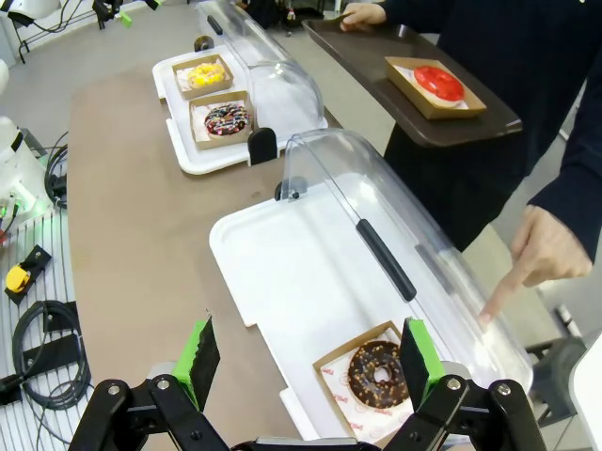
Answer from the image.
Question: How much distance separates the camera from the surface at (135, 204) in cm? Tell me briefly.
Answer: It's about 57.2 cm away.

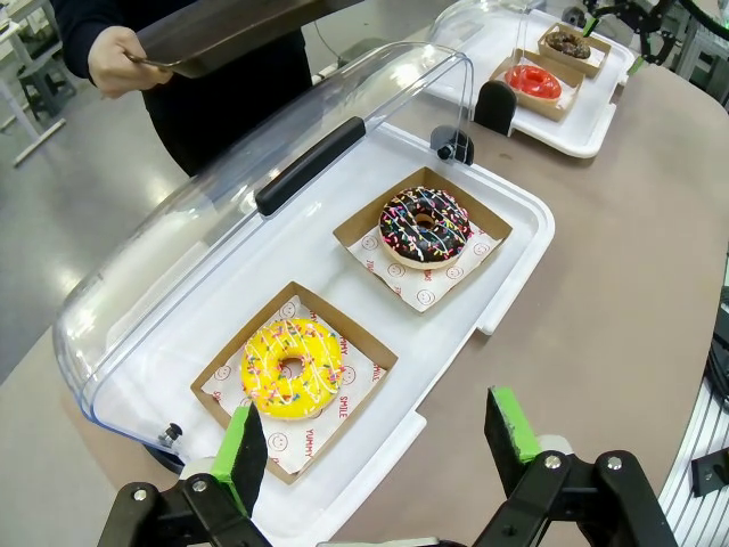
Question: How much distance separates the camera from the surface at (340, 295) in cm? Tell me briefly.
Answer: It's about 41.8 cm away.

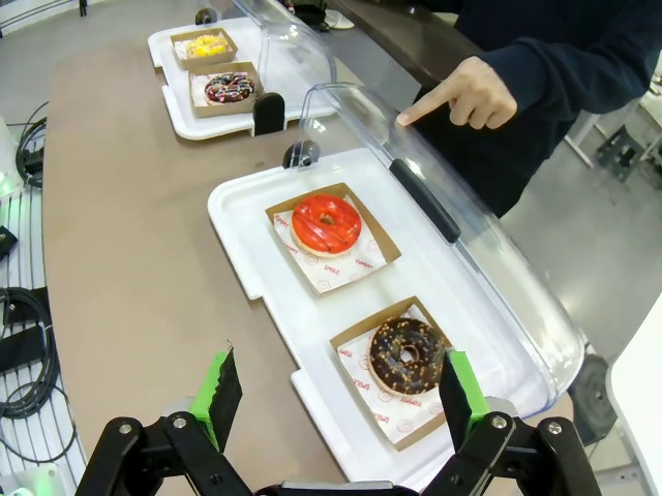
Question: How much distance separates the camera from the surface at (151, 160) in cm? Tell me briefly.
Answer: It's about 54.0 cm away.

